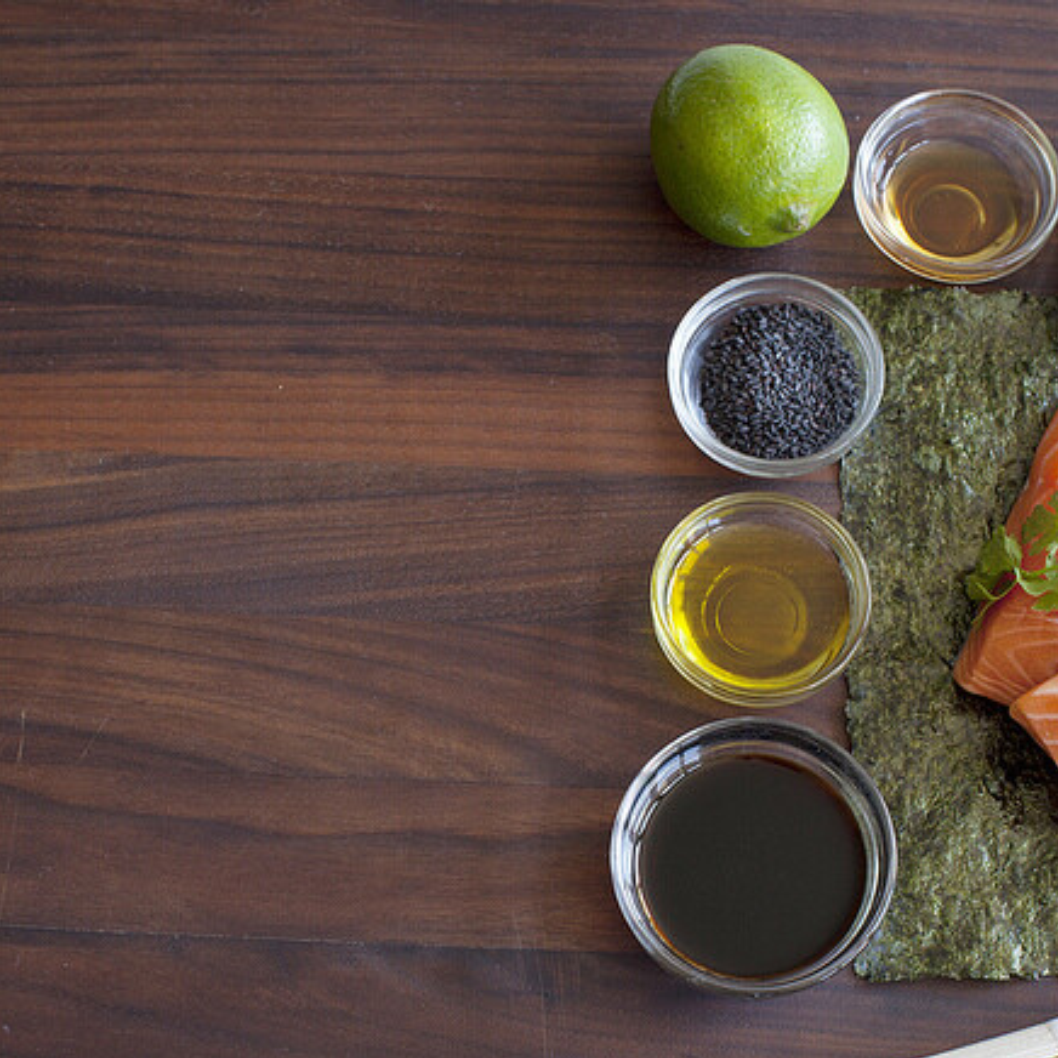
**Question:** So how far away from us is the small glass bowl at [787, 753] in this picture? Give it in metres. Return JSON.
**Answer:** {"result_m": 0.549}

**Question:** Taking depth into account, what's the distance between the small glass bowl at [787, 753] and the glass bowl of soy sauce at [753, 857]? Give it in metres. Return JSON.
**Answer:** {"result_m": 0.031}

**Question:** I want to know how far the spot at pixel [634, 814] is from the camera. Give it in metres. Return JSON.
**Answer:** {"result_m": 0.546}

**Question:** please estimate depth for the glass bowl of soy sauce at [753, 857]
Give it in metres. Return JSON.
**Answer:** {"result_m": 0.545}

